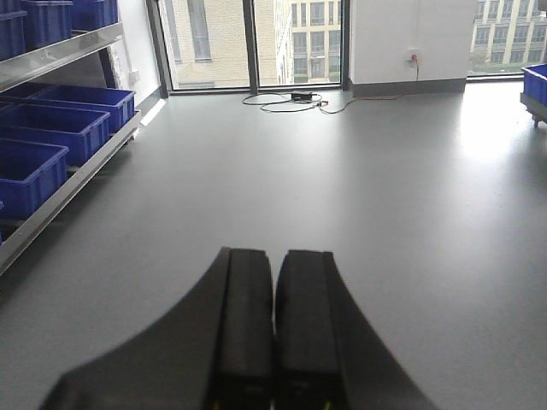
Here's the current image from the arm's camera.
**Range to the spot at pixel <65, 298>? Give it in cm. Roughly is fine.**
It's about 147 cm away.

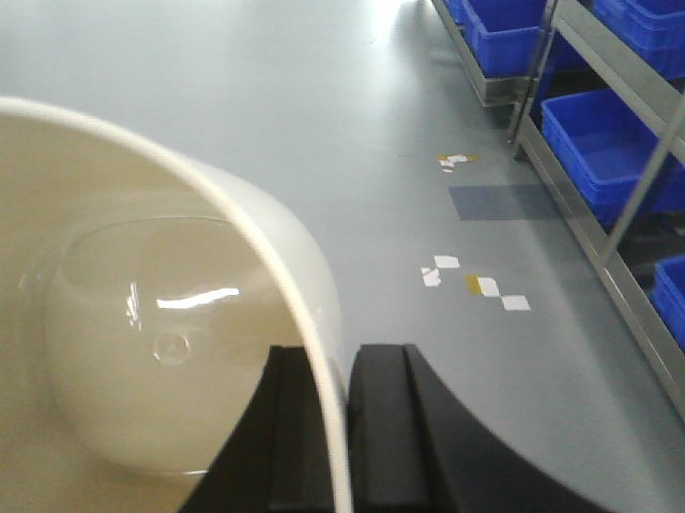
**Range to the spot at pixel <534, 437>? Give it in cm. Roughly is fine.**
It's about 114 cm away.

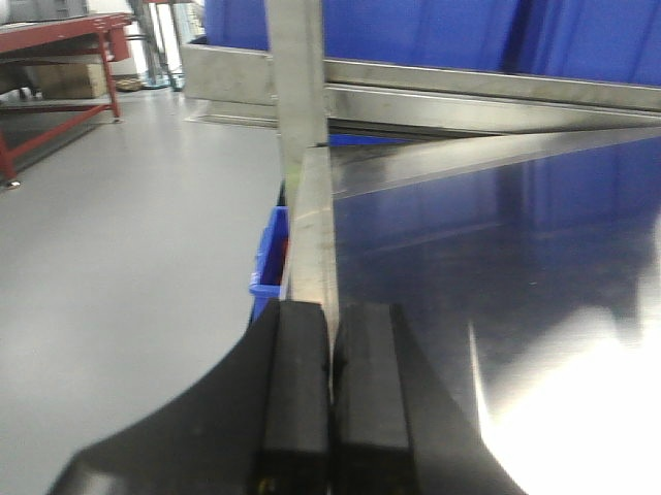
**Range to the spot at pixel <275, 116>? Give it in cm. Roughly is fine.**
It's about 68 cm away.

